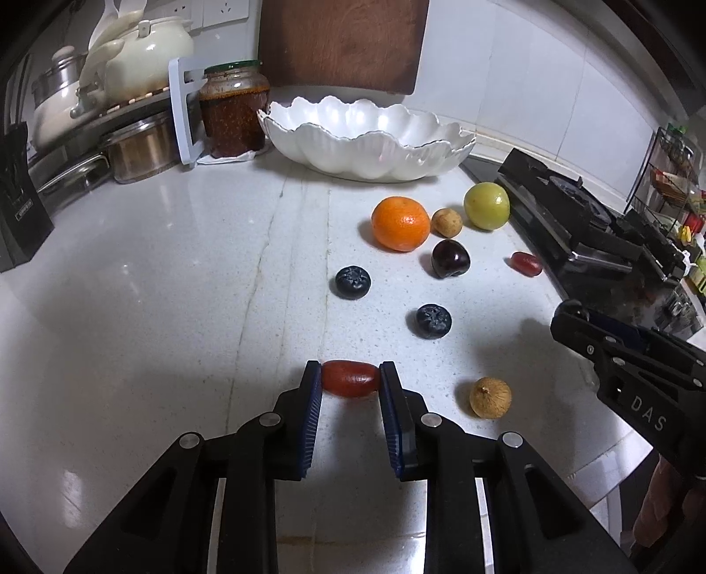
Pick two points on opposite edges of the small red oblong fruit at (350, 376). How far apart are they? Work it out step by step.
Actual span ≈ 1.7 cm
Edges: (350, 360), (350, 398)
Span in pixels = 398 − 360 = 38 px
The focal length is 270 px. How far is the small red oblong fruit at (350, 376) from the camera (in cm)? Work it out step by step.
Distance from the camera = focal length × actual span ÷ span in pixels = 270 × 1.7 ÷ 38 = 12.1 cm
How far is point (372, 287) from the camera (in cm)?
18.1
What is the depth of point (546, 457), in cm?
10.6
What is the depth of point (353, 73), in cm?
33.3
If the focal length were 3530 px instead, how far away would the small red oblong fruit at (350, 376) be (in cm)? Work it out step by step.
Distance from the camera = focal length × actual span ÷ span in pixels = 3530 × 1.7 ÷ 38 = 157.9 cm
